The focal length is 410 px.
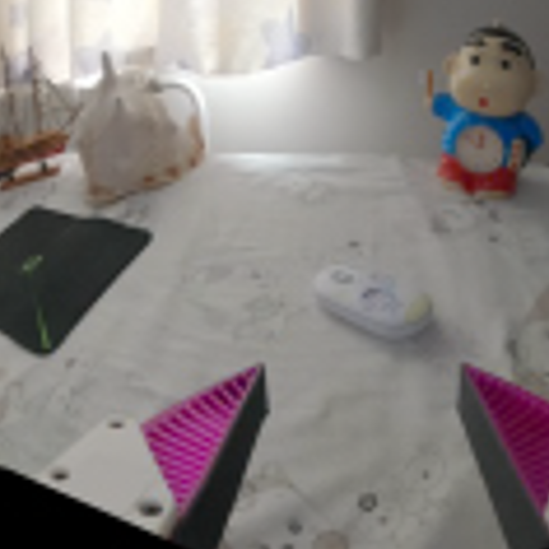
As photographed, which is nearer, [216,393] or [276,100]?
[216,393]

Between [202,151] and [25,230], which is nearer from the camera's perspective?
[25,230]

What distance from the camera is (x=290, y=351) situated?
1.028ft

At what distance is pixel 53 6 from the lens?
694mm

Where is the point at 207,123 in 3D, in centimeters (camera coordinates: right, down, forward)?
(-16.5, -33.4, 87.7)

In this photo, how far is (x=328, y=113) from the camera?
2.642 feet

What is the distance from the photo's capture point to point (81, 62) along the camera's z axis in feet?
2.40

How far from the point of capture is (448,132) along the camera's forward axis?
0.47 metres

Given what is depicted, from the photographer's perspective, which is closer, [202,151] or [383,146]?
[202,151]

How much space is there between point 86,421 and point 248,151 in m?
0.75

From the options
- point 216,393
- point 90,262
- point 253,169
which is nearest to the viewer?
point 216,393

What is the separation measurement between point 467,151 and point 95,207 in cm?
50.0

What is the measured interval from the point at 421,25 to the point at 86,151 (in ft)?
2.12

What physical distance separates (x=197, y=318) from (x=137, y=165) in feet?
0.92

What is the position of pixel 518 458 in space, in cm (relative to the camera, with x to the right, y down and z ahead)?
(6.0, 5.1, 8.5)

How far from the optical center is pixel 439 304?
1.101ft

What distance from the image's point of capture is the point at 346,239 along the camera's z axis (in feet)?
1.39

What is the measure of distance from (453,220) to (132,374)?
1.224 feet

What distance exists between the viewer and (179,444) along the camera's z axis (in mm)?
107

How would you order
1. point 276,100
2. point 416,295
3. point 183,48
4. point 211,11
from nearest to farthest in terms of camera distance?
point 416,295 → point 211,11 → point 183,48 → point 276,100

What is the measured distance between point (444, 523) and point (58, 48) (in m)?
1.09

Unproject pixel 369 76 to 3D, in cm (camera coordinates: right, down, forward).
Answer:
(18.0, -39.7, 73.5)

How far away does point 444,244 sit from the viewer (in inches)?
15.87
